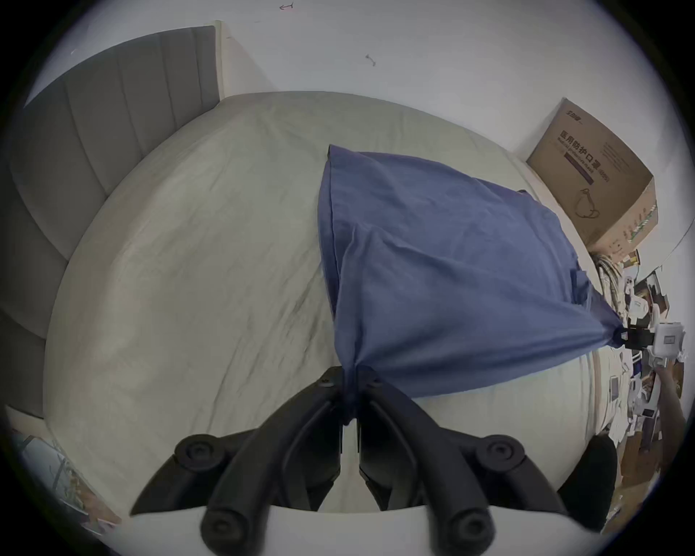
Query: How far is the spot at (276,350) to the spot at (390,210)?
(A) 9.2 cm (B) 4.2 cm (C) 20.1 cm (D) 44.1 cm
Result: C
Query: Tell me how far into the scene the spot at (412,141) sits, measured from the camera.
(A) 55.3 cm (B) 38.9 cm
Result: B
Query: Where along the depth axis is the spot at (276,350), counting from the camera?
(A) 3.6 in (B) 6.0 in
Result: B
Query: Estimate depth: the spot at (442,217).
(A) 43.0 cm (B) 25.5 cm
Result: B
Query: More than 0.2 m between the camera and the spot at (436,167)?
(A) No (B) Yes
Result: B
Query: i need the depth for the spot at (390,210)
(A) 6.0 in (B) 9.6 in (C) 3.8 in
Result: B
